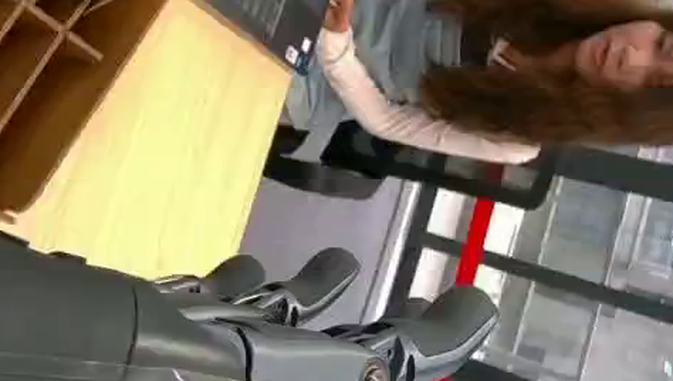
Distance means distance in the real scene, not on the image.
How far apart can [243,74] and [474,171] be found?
77.4cm

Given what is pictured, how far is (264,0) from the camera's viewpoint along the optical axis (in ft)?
2.184

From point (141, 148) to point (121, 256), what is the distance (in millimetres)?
103

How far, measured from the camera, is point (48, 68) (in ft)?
1.158

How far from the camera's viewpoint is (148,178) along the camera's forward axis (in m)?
0.586

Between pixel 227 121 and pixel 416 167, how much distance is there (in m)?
0.739

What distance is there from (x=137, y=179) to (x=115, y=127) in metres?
0.061

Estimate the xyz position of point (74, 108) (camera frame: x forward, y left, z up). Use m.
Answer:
(0.335, 0.146, 0.046)

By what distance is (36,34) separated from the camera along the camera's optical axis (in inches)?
12.79

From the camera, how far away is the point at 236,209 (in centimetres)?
73.7

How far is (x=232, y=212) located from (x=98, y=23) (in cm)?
39.4

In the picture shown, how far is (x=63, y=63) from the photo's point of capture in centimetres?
35.2

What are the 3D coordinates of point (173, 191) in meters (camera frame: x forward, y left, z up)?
(0.625, 0.166, 0.000)

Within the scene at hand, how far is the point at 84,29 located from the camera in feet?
1.178

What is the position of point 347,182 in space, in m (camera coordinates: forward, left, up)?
(1.142, -0.019, 0.017)

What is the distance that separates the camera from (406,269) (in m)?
3.483

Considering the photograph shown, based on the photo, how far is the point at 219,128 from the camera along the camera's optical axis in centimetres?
66.9
